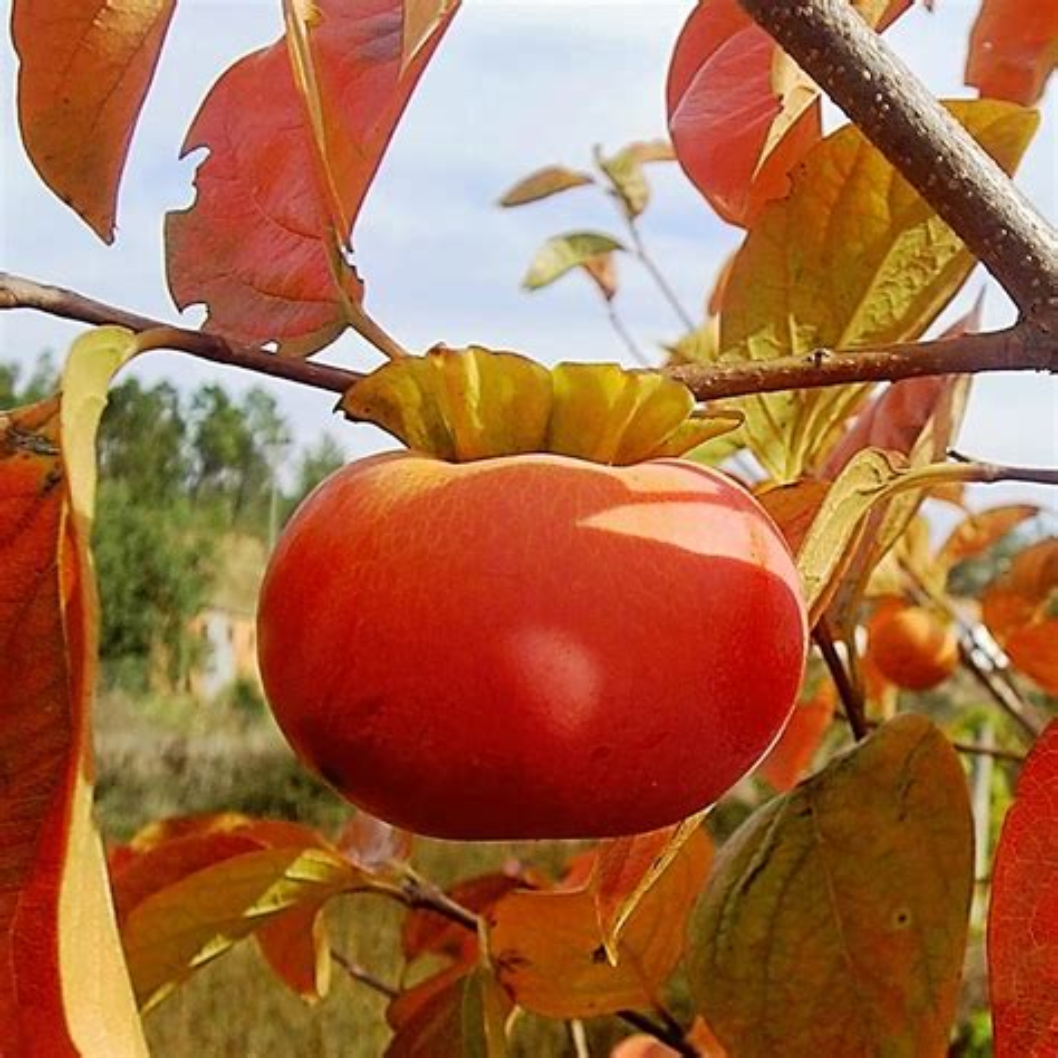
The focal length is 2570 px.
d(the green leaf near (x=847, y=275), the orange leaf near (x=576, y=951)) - 6.3 in
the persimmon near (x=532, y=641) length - 2.7 in
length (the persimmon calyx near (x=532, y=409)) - 2.2 in
